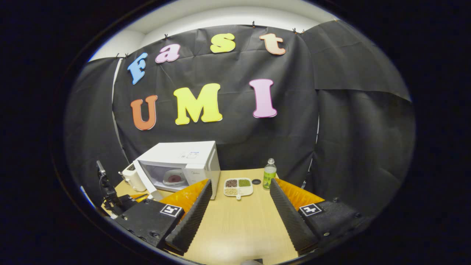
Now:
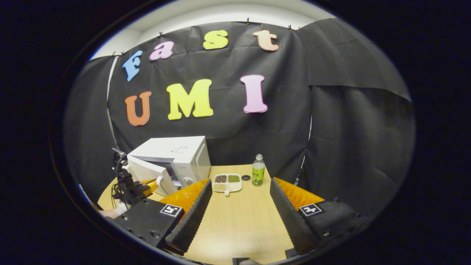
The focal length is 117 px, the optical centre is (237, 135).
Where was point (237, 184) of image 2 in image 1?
[248, 188]
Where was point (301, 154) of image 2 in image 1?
[309, 157]
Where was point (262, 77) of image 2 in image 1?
[270, 81]
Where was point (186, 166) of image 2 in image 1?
[199, 172]
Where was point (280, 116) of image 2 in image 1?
[288, 121]
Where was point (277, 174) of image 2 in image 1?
[285, 177]
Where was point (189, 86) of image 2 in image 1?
[197, 90]
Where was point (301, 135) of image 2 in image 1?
[309, 138]
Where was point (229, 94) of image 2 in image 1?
[238, 98]
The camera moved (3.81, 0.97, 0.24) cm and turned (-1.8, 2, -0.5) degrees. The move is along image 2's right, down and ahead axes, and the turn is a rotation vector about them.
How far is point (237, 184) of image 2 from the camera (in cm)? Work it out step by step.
Match in image 1: (248, 188)
Lens distortion: too large to triangulate
Estimated depth ≈ 60.3 cm
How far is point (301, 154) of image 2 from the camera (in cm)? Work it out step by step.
Match in image 1: (309, 157)
Lens distortion: too large to triangulate
Estimated depth ≈ 93.7 cm
